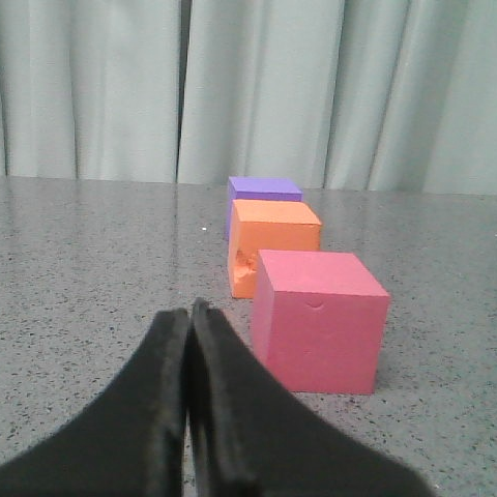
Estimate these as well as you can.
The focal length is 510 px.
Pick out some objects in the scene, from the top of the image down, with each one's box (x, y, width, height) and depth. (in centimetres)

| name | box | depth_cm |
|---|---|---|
| purple block | [226, 177, 76, 62] | 46.7 |
| orange block | [228, 199, 94, 99] | 36.2 |
| pink block | [252, 250, 138, 144] | 26.1 |

